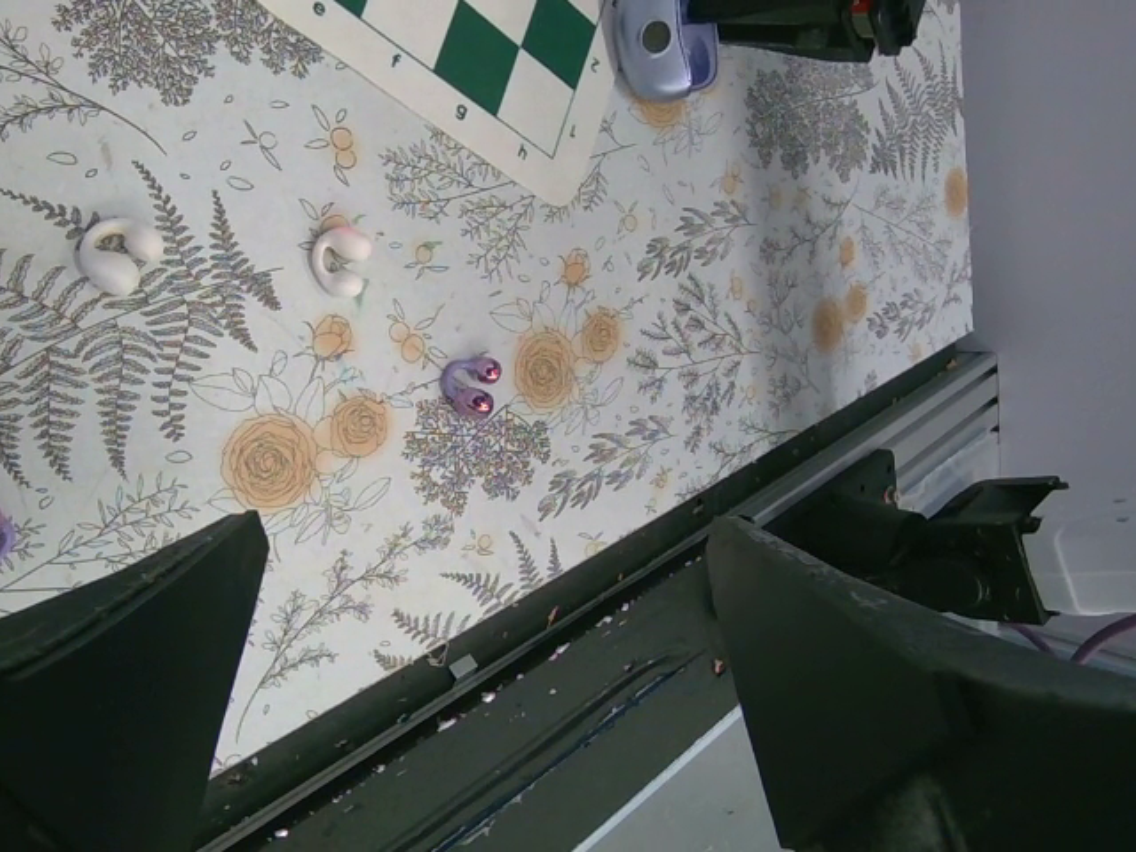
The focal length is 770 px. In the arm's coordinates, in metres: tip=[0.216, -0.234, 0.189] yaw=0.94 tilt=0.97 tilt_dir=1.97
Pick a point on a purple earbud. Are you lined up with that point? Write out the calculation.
Purple earbud: pixel (471, 400)
Going straight down, the gripper lands at: (207, 449)
Gap right in the image ≈ 0.114 m
Gap up in the image ≈ 0.017 m
Image right, in the arm's axes = (cos(yaw), sin(yaw)) = (cos(0.94), sin(0.94)) = (0.590, 0.808)
Image up, in the arm's axes = (-sin(yaw), cos(yaw)) = (-0.808, 0.590)
Move = gap right · image right + gap up · image up = 0.114 · (0.590, 0.808) + 0.017 · (-0.808, 0.590) = (0.054, 0.102) m
New position = tip + move = (0.216, -0.234) + (0.054, 0.102) = (0.270, -0.132) m
Distance to move = √(0.054² + 0.102²) = 0.115 m
Lined up (within 0.02 m)? 0.115 ≥ 0.02, so no
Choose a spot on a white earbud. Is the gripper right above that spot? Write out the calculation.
White earbud: pixel (110, 270)
Going straight down, the gripper lands at: (207, 449)
Gap right in the image ≈ -0.034 m
Gap up in the image ≈ 0.063 m
Image right, in the arm's axes = (cos(yaw), sin(yaw)) = (cos(0.94), sin(0.94)) = (0.590, 0.808)
Image up, in the arm's axes = (-sin(yaw), cos(yaw)) = (-0.808, 0.590)
Move = gap right · image right + gap up · image up = -0.034 · (0.590, 0.808) + 0.063 · (-0.808, 0.590) = (-0.071, 0.010) m
New position = tip + move = (0.216, -0.234) + (-0.071, 0.010) = (0.145, -0.224) m
Distance to move = √((-0.071)² + 0.010²) = 0.072 m
Lined up (within 0.02 m)? 0.072 ≥ 0.02, so no
